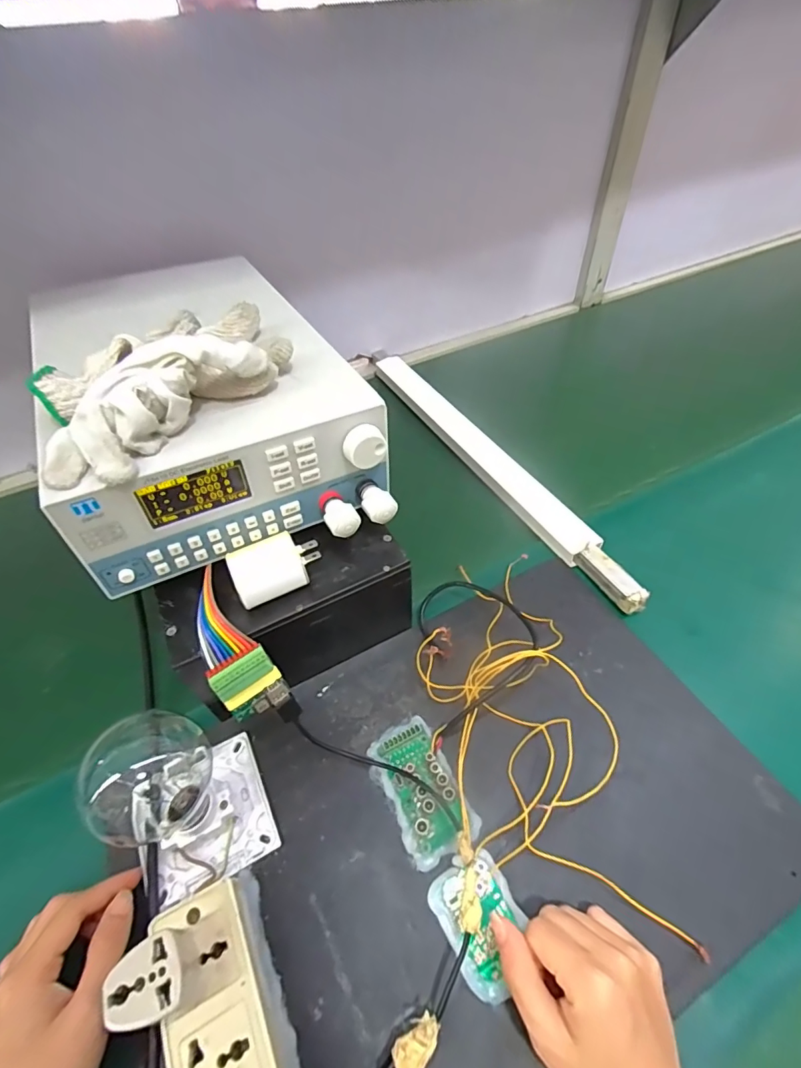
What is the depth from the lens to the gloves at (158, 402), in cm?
31.4
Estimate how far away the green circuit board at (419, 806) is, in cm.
35.0
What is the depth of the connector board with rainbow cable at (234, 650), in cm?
33.3
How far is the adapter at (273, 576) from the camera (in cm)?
34.9
